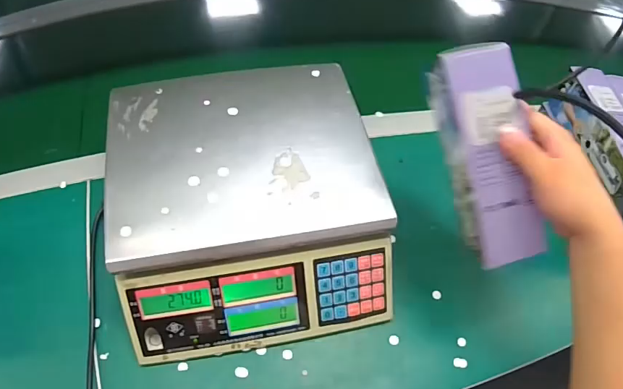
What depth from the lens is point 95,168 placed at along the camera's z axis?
0.516m

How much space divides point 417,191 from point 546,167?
23.9cm

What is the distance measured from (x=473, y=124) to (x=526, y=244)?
0.392 feet

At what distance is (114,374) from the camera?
400 millimetres

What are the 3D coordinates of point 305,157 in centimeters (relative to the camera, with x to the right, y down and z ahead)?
(-0.6, -3.7, 44.7)

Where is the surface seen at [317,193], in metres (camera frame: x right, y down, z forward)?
(0.006, -0.001, 0.427)

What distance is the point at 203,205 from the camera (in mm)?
408

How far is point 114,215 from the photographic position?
389mm

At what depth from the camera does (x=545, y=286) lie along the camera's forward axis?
51.7 centimetres

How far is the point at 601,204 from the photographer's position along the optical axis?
1.057 feet

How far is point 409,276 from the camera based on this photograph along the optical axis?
1.652 ft

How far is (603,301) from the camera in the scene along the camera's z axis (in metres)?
0.321

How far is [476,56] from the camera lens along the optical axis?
0.351 meters

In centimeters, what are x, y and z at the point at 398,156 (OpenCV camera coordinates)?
(11.6, -5.1, 59.1)
